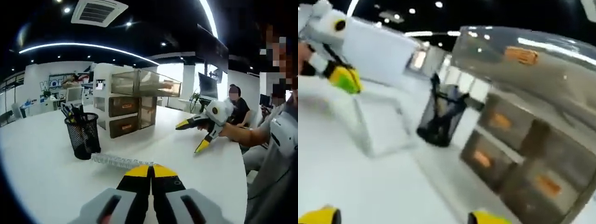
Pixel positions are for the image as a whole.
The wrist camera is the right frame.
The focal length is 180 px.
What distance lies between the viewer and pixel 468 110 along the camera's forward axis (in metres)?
1.182

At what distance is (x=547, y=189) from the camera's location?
0.188m

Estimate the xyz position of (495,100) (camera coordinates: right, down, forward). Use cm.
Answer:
(8.1, -1.9, 29.1)

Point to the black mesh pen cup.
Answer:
(441, 118)

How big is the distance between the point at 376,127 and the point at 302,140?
0.110 metres

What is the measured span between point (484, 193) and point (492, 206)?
28mm

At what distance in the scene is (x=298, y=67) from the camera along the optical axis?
22.7 cm

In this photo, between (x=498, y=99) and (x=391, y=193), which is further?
(x=498, y=99)

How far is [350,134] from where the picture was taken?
24.1cm

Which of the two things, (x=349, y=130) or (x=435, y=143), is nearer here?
(x=349, y=130)

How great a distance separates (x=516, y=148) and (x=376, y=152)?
200mm

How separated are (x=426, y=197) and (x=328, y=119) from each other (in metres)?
0.206

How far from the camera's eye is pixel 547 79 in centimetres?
12.4

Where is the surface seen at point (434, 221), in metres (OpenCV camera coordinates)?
(-0.007, 0.110, 0.154)

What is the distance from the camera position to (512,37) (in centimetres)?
15.3

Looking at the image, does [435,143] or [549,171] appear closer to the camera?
[549,171]

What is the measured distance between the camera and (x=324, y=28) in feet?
0.717

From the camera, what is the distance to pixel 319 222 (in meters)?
0.061
